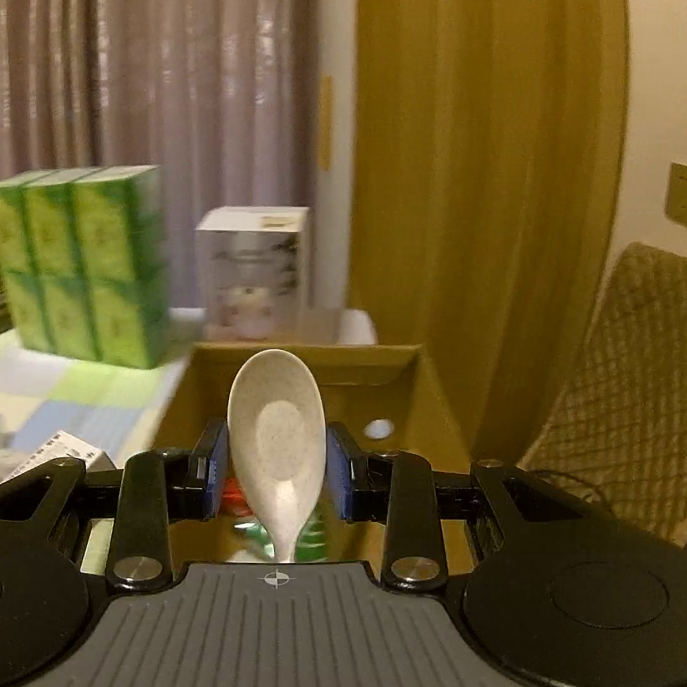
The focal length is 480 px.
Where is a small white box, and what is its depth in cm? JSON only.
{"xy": [250, 250], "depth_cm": 59.6}
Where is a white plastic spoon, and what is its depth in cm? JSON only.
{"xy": [275, 405], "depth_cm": 15.0}
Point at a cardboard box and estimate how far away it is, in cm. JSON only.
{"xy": [366, 384], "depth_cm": 43.2}
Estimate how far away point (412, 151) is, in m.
0.669
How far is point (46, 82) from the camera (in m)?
1.336
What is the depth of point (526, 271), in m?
0.744
